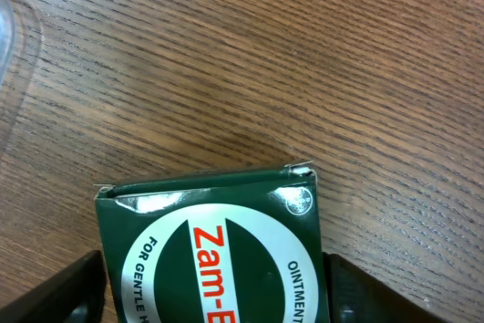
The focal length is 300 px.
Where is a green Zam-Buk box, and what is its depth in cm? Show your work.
Location: (211, 234)
Edges: (105, 262), (319, 242)
Span in the image = sqrt((319 - 105)^2 + (262 - 242)^2) = 215 px
Real span ≈ 5.8 cm
Depth = focal length * real span / span in the image = 300 * 5.8 / 215 = 8.1 cm
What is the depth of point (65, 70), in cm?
10.5
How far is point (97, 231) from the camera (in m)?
0.109
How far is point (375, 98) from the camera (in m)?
0.100
